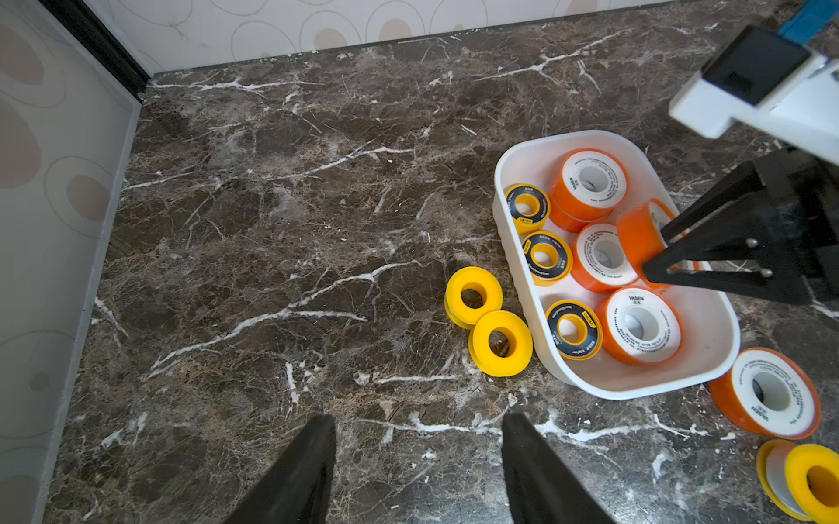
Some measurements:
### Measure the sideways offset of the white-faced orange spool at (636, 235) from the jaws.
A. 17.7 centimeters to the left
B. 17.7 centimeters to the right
B.

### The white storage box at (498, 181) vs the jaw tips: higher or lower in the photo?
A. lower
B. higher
B.

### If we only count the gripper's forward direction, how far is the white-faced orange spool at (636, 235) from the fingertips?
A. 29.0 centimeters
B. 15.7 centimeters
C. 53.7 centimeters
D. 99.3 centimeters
B.

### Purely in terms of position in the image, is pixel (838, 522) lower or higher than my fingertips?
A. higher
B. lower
B.

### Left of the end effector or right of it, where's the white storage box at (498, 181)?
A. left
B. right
B.

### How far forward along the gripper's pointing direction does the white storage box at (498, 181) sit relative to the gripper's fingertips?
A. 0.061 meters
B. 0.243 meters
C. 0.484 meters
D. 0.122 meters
B.

